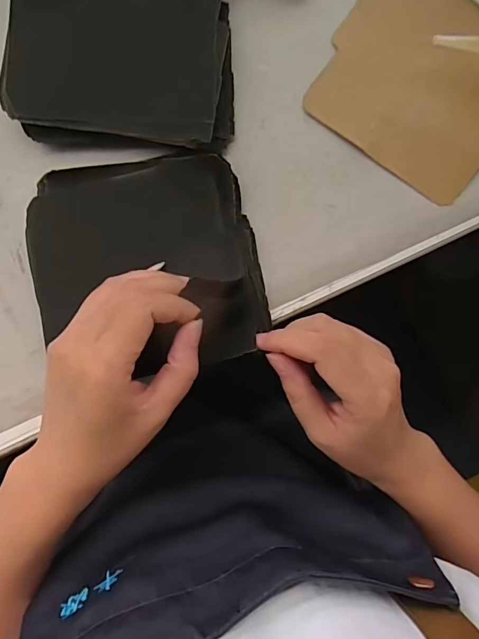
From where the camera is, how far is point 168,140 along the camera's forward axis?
0.275 meters

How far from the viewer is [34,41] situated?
279 mm

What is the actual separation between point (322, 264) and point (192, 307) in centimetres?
10.1

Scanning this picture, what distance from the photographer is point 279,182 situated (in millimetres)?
287

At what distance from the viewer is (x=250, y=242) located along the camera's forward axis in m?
0.287

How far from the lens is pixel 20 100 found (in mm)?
277

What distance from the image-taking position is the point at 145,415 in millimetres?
234

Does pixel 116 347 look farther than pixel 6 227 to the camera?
No

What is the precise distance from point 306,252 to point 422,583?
20.8 cm

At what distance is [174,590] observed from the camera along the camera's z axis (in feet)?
0.768

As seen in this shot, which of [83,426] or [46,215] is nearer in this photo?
[83,426]

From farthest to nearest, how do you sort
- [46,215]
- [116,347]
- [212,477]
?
[212,477] → [46,215] → [116,347]

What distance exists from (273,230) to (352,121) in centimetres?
9.2

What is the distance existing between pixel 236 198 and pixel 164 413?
0.148 m

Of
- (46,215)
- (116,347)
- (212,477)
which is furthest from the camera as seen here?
(212,477)

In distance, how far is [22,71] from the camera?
27.9 cm

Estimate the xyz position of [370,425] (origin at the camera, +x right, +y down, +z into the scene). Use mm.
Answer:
(76, 61, 242)

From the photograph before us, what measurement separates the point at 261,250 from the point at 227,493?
0.612 ft

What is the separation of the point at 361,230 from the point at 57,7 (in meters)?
0.251

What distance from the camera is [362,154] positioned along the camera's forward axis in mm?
288

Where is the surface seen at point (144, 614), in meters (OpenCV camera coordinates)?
(-0.050, 0.155, 0.221)

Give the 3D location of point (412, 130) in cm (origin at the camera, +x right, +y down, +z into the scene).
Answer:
(11.8, -12.8, 28.6)

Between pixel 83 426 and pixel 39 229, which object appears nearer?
pixel 83 426
